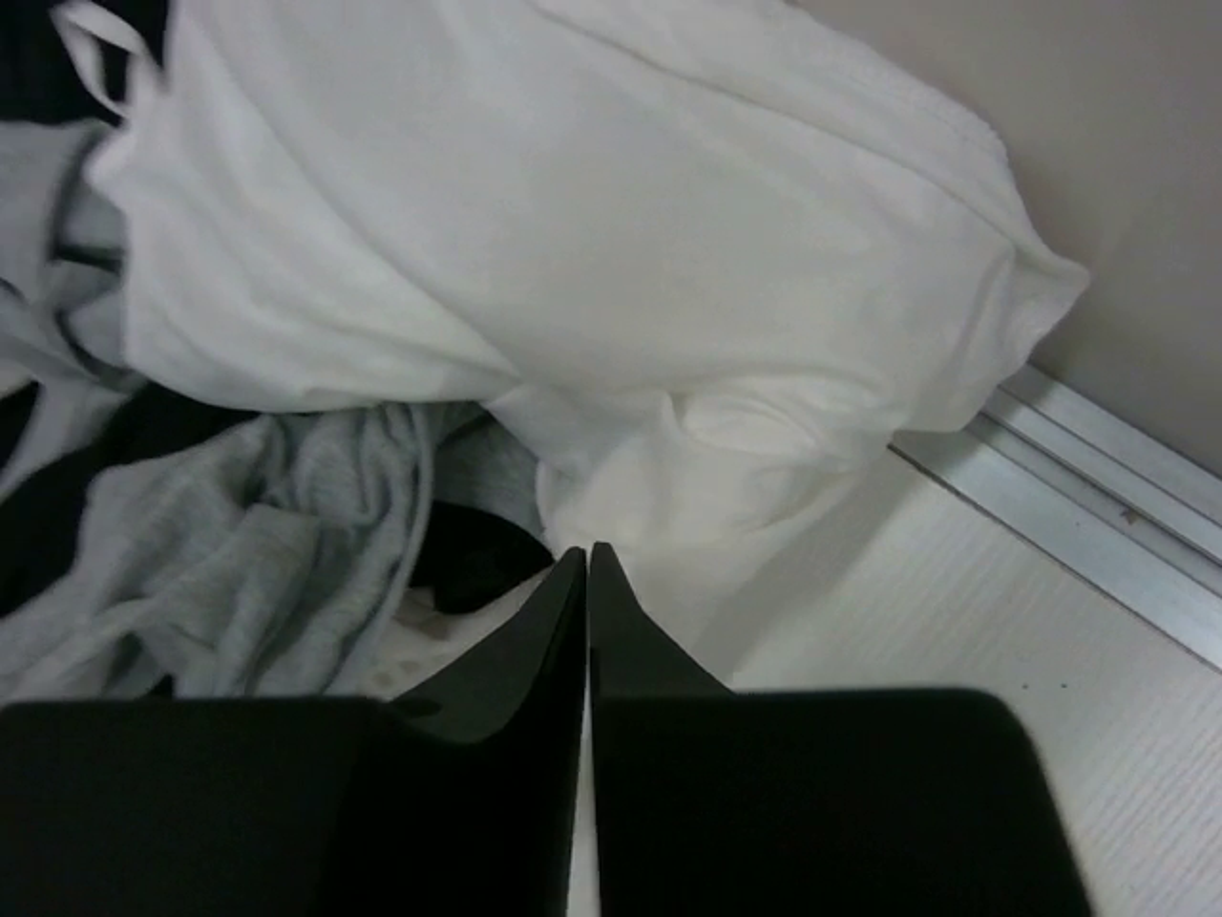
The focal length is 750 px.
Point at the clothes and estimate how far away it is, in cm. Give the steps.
Position in the image: (573, 249)
Edges: (125, 283), (1087, 283)
Apparent size = 1087 - 125 = 962 px
Actual size ≈ 27.1 cm
Depth = focal length * actual size / apparent size = 750 * 27.1 / 962 = 21.1 cm
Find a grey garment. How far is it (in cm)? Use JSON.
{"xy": [230, 535], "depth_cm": 21.5}
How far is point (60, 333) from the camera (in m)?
0.25
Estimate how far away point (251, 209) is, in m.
0.21
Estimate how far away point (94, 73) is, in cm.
24.5
